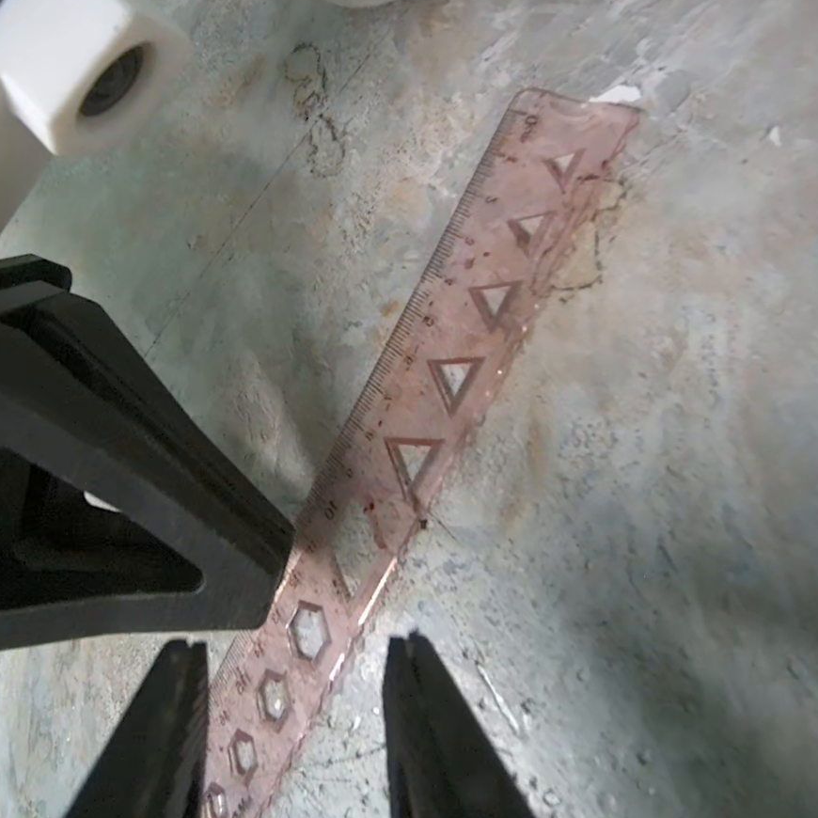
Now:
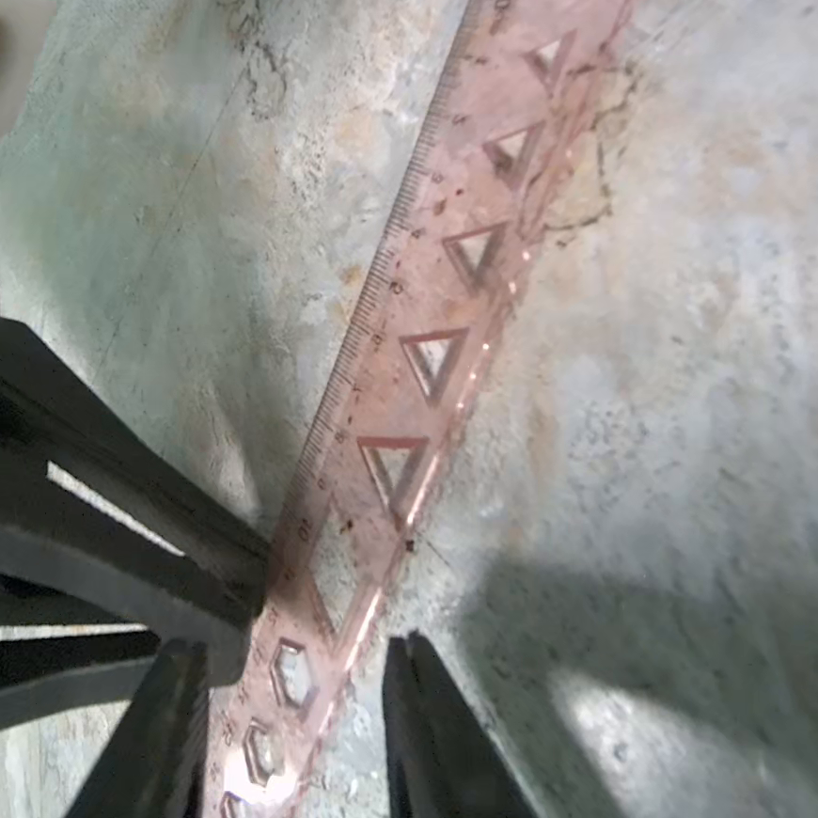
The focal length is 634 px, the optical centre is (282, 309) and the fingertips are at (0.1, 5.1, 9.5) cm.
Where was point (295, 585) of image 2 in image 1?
[317, 557]
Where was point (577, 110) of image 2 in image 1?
[582, 206]
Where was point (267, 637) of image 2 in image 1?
[287, 601]
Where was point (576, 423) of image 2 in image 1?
[565, 432]
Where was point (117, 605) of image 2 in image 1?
[173, 536]
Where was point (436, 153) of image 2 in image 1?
[470, 223]
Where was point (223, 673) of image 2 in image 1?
[251, 622]
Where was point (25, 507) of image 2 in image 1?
[113, 437]
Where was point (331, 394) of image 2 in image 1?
[364, 401]
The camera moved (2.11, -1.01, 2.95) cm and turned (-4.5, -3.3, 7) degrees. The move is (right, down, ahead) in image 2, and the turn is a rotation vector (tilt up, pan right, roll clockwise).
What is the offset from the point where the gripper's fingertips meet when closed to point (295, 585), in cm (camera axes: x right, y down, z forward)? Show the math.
Same point in image 1: (317, 557)
Lens distortion: small
Without the rotation = (317, 557) rotated by (4.5, 3.3, -7) degrees = (379, 494)
Shift in y = 494 - 585 = -91 px
Pixels from centre = 494 - 309 = 185 px
Depth = (focal length * move down - pixels from centre * move ahead) / shift = (634 * (-1.01) - 185 * 2.95) / (-91) = (-640.34 - 545.75) / (-91) = -1186.09 / (-91) = 13.0 cm
Right of the camera: about 0.3 cm
Down from the camera: about 5.3 cm
Offset = (right, down, depth) - fingertips = (0.3, 5.3, 13.0) - (0.1, 5.1, 9.5) = (0.2, 0.2, 3.5) cm
If I closed now, would that point be between the fingertips? no
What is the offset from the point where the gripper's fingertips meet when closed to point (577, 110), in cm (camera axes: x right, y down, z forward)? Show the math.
Same point in image 1: (582, 206)
Lens distortion: small
Without the rotation = (582, 206) rotated by (4.5, 3.3, -7) degrees = (615, 110)
Shift in x = 615 - 577 = 38 px
Pixels from centre = 615 - 282 = 333 px
Depth = (focal length * move right - pixels from centre * move ahead) / shift = (634 * 2.11 - 333 * 2.95) / 38 = (1337.74 - 982.35) / 38 = 355.39 / 38 = 9.4 cm
Right of the camera: about 4.4 cm
Down from the camera: about -2.8 cm
Offset = (right, down, depth) - fingertips = (4.4, -2.8, 9.4) - (0.1, 5.1, 9.5) = (4.3, -7.9, -0.1) cm
If I closed now, would that point be between the fingertips? no
